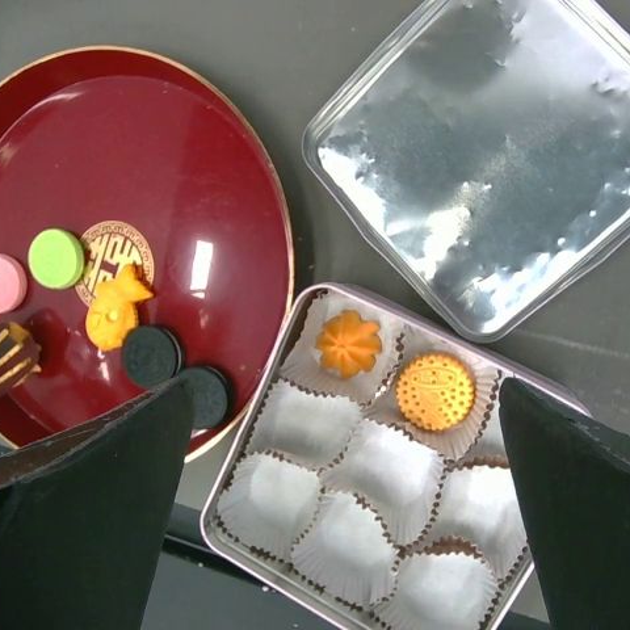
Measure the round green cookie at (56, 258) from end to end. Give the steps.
Real size ≈ 4.4 cm
Opposite edges: (51, 288), (61, 230)
Size in pixels = √((61 − 51)² + (288 − 230)²) = 59 px
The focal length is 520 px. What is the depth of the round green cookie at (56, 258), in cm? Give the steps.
Depth = focal length × real size ÷ size in pixels = 520 × 4.4 ÷ 59 = 38.8 cm
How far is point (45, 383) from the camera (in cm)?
40.0
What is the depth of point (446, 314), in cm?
32.9
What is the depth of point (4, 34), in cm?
39.2
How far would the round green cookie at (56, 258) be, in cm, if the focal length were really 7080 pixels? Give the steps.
Depth = focal length × real size ÷ size in pixels = 7080 × 4.4 ÷ 59 = 528.0 cm
